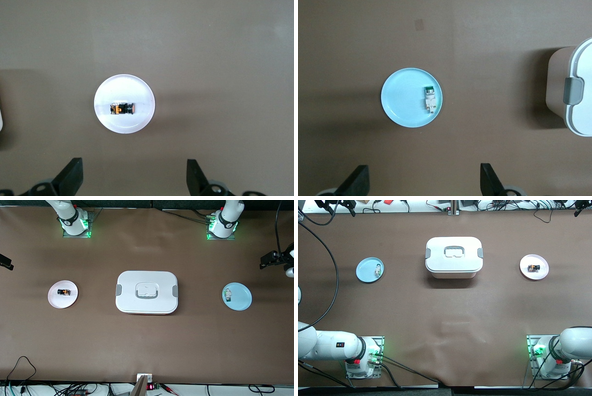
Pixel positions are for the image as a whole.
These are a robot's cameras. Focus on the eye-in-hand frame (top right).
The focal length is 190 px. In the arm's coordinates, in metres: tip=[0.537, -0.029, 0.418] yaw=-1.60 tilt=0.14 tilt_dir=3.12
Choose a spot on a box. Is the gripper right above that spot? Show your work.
Box: pixel (572, 92)
Going straight down, the gripper lands at: (433, 87)
Offset right in the image ≈ 0.325 m
Offset up in the image ≈ 0.003 m
Image right, in the arm's axes = (cos(yaw), sin(yaw)) = (cos(-1.60), sin(-1.60)) = (-0.029, -1.000)
Image up, in the arm's axes = (-sin(yaw), cos(yaw)) = (1.000, -0.029)
Move = offset right · image right + offset up · image up = 0.325 · (-0.029, -1.000) + 0.003 · (1.000, -0.029) = (-0.006, -0.325) m
Goal = tip + move = (0.537, -0.029) + (-0.006, -0.325) = (0.531, -0.354) m
Length of the move = √((-0.006)² + (-0.325)²) = 0.325 m
Lined up (within 0.02 m)? 0.325 ≥ 0.02, so no
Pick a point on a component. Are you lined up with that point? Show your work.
Component: pixel (429, 98)
Going straight down, the gripper lands at: (433, 87)
Offset right in the image ≈ -0.013 m
Offset up in the image ≈ -0.030 m
Image right, in the arm's axes = (cos(yaw), sin(yaw)) = (cos(-1.60), sin(-1.60)) = (-0.029, -1.000)
Image up, in the arm's axes = (-sin(yaw), cos(yaw)) = (1.000, -0.029)
Move = offset right · image right + offset up · image up = -0.013 · (-0.029, -1.000) + (-0.030) · (1.000, -0.029) = (-0.030, 0.014) m
Goal = tip + move = (0.537, -0.029) + (-0.030, 0.014) = (0.507, -0.015) m
Length of the move = √((-0.030)² + 0.014²) = 0.033 m
Lined up (within 0.02 m)? 0.033 ≥ 0.02, so no
